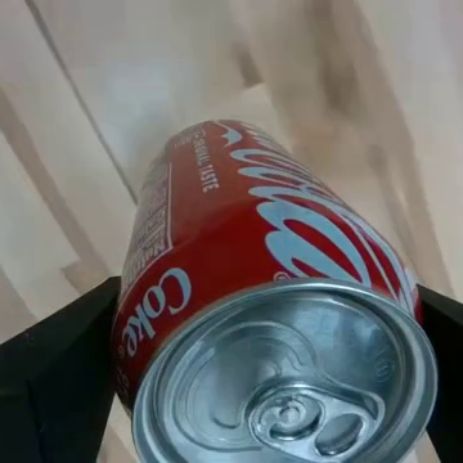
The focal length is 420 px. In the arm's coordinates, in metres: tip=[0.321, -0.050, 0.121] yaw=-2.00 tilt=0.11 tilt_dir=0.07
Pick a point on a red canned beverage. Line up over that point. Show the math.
Red canned beverage: pixel (274, 354)
Going straight down, the gripper lands at: (267, 299)
Offset right in the picture ≈ 0.000 m
Offset up in the picture ≈ 0.004 m
Picture right, in the arm's axes = (cos(yaw), sin(yaw)) = (cos(-2.00), sin(-2.00)) = (-0.416, -0.909)
Picture up, in the arm's axes = (-sin(yaw), cos(yaw)) = (0.909, -0.416)
Move = offset right · picture right + offset up · picture up = 0.000 · (-0.416, -0.909) + 0.004 · (0.909, -0.416) = (0.004, -0.002) m
Goal = tip + move = (0.321, -0.050) + (0.004, -0.002) = (0.325, -0.052) m
Distance to move = √(0.004² + (-0.002)²) = 0.004 m
Lined up already (within 0.02 m)? 0.004 < 0.02, so yes
